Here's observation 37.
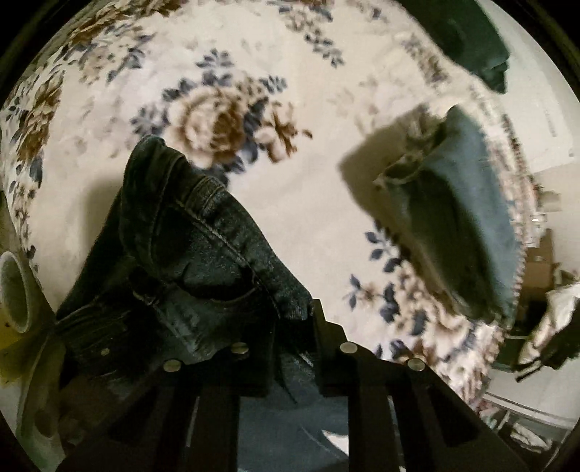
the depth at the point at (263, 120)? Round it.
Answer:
22cm
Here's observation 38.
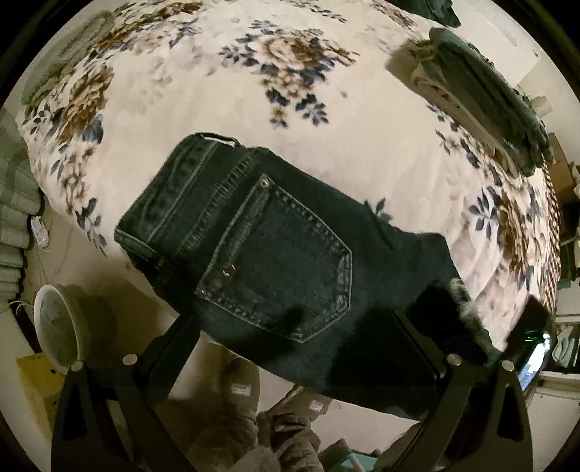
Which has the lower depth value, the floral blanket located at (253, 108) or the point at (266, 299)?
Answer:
The point at (266, 299)
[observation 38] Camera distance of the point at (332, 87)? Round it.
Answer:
21cm
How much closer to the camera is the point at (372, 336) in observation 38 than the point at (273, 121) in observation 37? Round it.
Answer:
3cm
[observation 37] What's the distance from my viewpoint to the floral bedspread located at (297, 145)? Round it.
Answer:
23cm
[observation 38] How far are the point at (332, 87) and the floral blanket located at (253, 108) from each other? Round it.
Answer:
10cm
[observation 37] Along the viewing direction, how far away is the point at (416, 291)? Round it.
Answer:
29cm
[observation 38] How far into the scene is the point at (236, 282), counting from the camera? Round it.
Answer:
16cm
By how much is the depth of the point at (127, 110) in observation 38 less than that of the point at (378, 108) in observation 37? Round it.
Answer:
9cm
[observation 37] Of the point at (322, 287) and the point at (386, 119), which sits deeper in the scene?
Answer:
The point at (386, 119)
